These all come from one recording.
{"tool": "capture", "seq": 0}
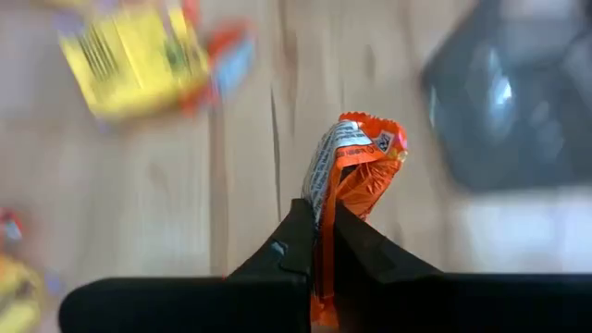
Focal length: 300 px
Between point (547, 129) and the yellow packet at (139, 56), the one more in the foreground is the yellow packet at (139, 56).
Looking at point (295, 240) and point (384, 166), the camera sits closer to point (295, 240).
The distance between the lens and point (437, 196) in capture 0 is 226 mm.
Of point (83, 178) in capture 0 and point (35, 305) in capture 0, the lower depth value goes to point (35, 305) in capture 0.
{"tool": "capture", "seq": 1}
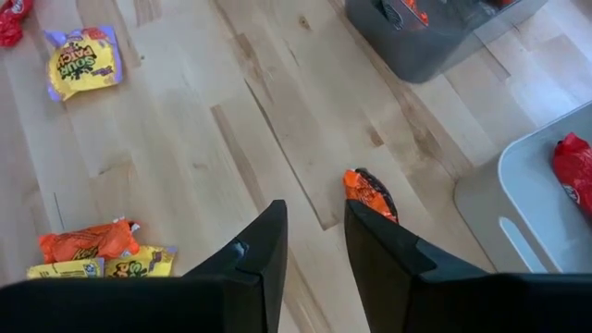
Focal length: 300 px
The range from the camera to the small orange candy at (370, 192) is 252 mm.
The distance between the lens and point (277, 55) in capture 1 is 307 mm.
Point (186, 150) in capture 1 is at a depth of 285 mm.
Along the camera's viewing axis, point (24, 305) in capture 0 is 151 mm out.
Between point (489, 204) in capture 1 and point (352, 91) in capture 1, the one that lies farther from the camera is point (352, 91) in capture 1.
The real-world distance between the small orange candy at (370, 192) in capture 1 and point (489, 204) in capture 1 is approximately 85 mm.
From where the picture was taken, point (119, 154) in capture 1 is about 288 mm away.
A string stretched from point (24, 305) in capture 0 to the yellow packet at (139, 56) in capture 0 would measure 146 mm.
